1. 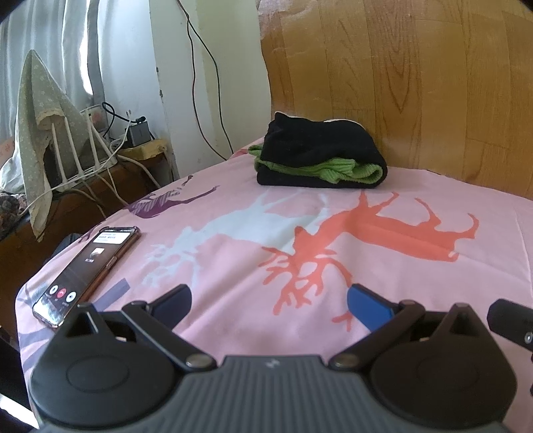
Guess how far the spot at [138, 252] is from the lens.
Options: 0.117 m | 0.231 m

0.231 m

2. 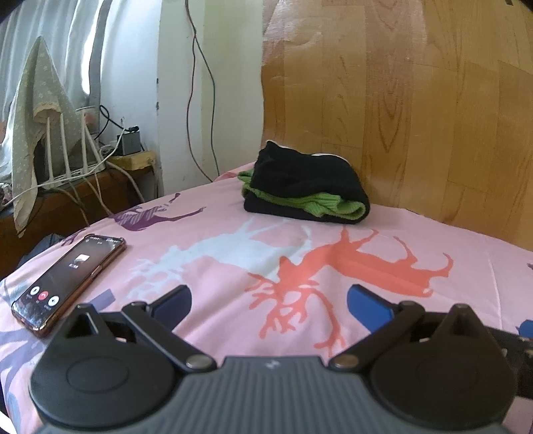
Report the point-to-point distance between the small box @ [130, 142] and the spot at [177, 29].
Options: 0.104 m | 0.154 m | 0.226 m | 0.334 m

0.334 m

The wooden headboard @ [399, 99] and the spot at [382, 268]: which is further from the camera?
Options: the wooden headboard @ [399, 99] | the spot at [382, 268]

the wooden headboard @ [399, 99]

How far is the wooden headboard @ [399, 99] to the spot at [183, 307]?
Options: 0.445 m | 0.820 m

0.445 m

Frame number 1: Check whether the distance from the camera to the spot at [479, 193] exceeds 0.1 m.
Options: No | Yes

Yes

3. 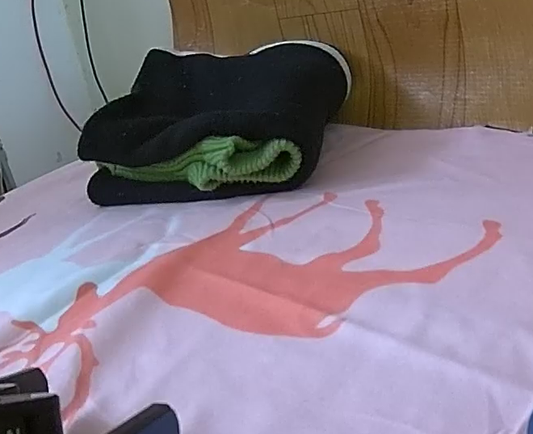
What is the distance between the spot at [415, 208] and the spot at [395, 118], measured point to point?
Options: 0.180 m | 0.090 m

0.180 m

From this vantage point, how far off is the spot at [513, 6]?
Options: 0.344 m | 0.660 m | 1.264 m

0.344 m

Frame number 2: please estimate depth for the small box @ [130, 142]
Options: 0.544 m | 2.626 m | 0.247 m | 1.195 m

0.544 m

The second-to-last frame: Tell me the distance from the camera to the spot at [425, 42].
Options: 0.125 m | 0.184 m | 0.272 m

0.272 m

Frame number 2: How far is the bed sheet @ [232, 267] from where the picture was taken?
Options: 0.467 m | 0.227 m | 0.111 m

0.227 m

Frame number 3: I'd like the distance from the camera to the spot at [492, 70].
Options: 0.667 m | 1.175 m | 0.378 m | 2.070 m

0.378 m

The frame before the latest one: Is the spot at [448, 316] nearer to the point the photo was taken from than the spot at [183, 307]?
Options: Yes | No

Yes

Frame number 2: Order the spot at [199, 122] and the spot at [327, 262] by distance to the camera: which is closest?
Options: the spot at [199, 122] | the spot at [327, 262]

the spot at [327, 262]

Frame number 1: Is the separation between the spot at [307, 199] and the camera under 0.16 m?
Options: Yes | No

No

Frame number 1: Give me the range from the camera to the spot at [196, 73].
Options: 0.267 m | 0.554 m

0.554 m

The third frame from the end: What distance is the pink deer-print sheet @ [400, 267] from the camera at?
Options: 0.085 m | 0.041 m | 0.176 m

0.176 m

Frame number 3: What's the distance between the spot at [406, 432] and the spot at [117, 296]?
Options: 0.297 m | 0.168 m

0.168 m

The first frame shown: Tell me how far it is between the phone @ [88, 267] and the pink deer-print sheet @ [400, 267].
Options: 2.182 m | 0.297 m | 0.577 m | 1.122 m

0.297 m

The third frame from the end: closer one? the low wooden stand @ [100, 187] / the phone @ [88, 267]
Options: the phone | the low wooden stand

the phone

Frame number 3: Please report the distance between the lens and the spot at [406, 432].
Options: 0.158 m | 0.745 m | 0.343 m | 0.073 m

0.158 m

